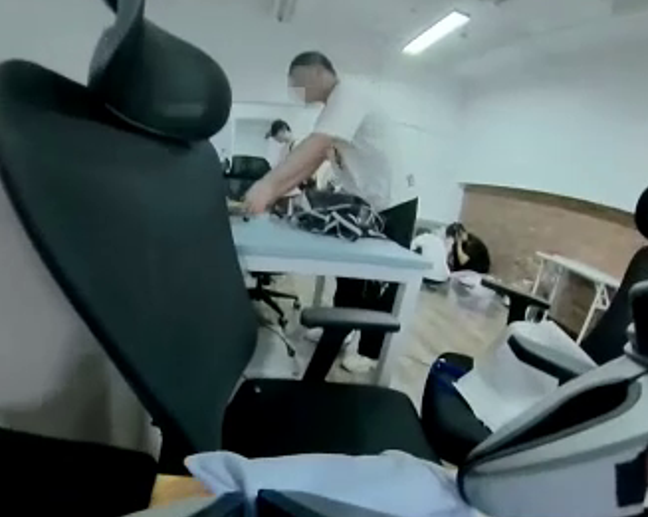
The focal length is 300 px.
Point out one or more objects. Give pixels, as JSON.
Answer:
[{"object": "pale-blue long-sleeved fabric shirt", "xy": [333, 482]}]

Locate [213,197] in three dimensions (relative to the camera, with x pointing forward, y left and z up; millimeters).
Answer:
(511, 187, 114)

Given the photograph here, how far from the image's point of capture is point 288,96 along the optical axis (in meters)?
4.24

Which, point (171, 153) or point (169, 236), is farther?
point (171, 153)

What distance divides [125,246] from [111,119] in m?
0.14

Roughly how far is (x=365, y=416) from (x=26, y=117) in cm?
75.2

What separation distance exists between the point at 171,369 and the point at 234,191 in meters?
2.02

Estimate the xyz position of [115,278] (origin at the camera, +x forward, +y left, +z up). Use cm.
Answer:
(19.8, 15.9, -0.7)

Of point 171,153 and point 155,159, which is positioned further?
point 171,153

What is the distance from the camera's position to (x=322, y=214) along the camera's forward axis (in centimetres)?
120.2

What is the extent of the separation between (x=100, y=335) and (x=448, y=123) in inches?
216.91

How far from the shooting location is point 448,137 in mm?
4836

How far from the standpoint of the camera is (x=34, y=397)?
17.4 centimetres

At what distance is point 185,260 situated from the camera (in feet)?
1.10

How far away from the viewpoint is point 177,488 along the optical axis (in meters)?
0.12

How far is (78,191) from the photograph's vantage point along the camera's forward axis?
176 millimetres

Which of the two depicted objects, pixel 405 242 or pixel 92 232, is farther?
pixel 405 242

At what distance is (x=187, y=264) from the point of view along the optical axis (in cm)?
34.1
